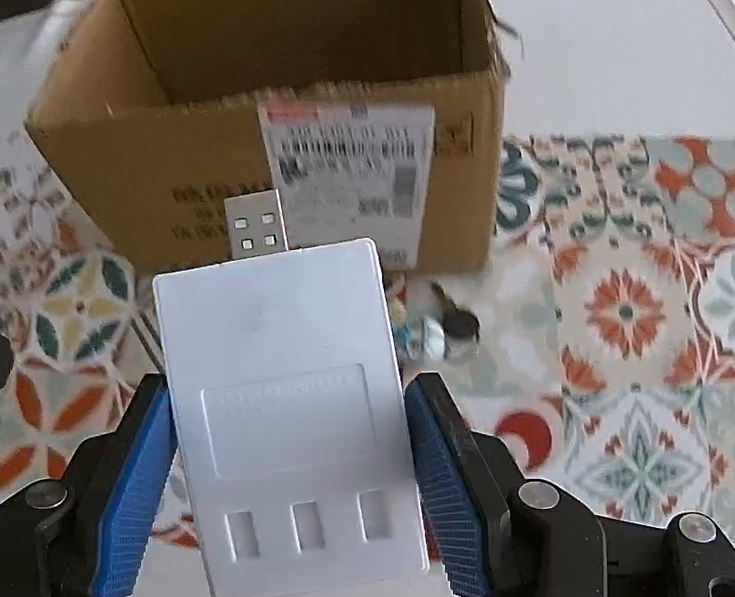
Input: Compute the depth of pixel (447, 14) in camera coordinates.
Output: 313 mm
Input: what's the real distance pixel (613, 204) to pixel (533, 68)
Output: 139 mm
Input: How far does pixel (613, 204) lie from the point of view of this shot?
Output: 343 mm
